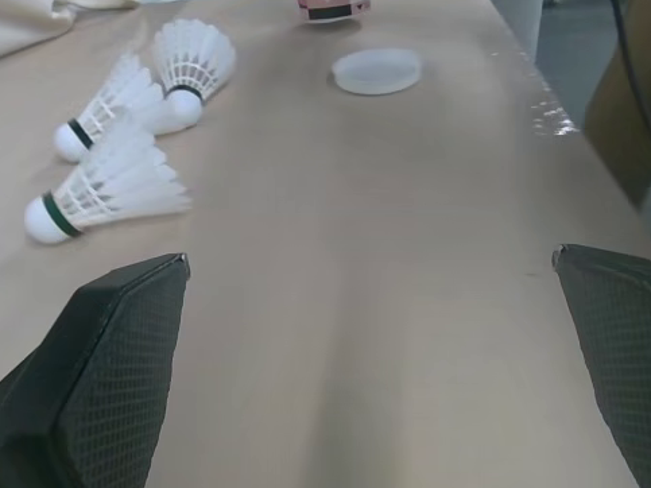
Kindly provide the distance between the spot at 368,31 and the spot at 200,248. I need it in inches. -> About 12.8 in apart.
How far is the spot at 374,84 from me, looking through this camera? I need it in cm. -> Approximately 39.2 cm.
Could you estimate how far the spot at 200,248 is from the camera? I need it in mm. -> Roughly 266 mm from the viewpoint.
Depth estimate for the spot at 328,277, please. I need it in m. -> 0.239 m from the camera.
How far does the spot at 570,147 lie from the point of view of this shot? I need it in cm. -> Close to 30.0 cm.
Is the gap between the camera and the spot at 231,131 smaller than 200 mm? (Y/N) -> N
